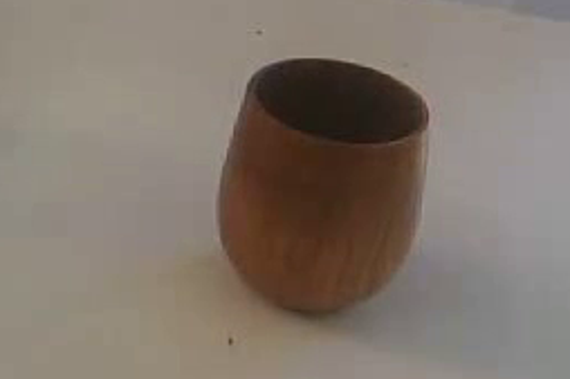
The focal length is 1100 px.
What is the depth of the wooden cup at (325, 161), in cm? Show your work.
True span ≈ 9.5 cm
Edge pixels: (304, 309), (340, 61)
Span in the image = √((340 − 304)² + (309 − 61)²) = 251 px
Distance = focal length × true span ÷ span in the image = 1100 × 9.5 ÷ 251 = 41.6 cm
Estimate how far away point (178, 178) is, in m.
0.498
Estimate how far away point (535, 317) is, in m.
0.447
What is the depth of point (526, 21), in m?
0.724
